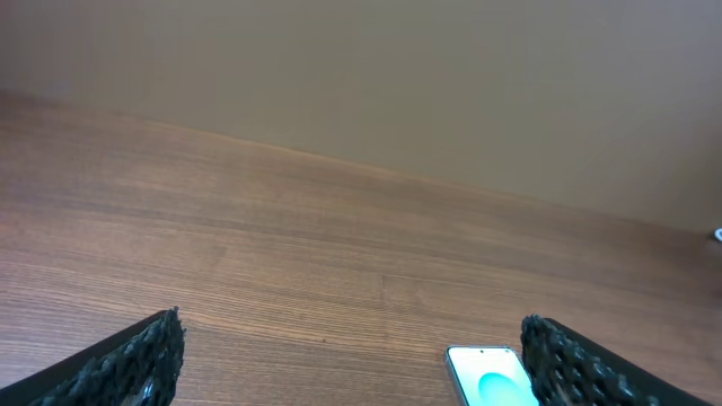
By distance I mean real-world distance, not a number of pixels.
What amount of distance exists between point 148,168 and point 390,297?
0.337 meters

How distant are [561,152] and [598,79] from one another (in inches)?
4.98

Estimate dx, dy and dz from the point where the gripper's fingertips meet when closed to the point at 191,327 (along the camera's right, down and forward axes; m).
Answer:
(-0.129, 0.061, 0.183)

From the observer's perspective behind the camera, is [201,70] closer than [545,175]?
Yes

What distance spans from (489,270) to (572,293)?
4.16 inches

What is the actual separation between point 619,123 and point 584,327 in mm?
397

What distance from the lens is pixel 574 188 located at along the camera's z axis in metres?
0.675

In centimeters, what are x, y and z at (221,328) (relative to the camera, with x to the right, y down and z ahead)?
(-10.9, 9.7, 28.5)

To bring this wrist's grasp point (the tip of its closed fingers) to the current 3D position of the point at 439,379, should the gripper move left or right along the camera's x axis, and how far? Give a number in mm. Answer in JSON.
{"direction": "right", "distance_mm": 63}

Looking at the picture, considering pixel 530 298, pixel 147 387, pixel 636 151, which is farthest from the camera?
pixel 636 151

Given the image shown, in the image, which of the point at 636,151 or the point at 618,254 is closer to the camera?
the point at 618,254

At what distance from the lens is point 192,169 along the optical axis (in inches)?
18.70

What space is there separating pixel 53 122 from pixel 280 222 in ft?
1.179

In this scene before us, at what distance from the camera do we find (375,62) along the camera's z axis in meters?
0.536

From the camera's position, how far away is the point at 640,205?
703mm

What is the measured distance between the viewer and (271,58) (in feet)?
1.721

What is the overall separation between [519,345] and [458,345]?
66 millimetres

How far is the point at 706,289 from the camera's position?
0.537 m

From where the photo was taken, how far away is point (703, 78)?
0.576 metres

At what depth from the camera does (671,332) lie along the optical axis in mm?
424

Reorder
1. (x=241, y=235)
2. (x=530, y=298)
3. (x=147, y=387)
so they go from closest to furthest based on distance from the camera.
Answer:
(x=147, y=387)
(x=241, y=235)
(x=530, y=298)

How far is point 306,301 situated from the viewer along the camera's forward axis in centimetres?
32.9

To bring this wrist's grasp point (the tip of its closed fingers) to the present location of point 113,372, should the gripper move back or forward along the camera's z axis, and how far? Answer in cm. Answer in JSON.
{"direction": "back", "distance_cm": 2.6}

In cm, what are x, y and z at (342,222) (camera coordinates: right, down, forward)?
(-2.4, 2.3, 45.3)

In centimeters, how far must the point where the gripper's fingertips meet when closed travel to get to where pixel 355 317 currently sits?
24.2

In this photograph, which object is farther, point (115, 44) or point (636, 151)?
point (636, 151)

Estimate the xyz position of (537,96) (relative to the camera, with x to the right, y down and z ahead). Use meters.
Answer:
(0.279, -0.171, 0.577)
